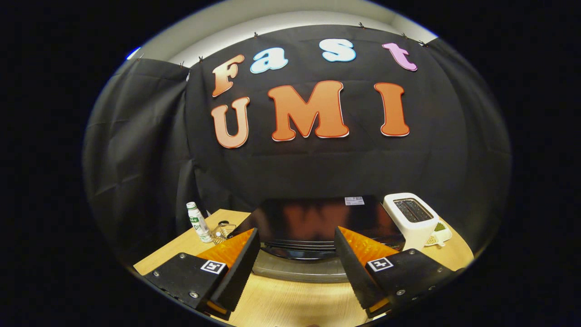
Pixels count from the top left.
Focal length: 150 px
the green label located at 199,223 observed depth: 15 in.
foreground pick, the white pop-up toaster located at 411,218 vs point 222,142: The white pop-up toaster located at 411,218.
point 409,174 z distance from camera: 21 in.
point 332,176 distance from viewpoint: 25 in.
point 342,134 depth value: 23 in.
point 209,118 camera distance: 29 in.
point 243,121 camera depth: 27 in.
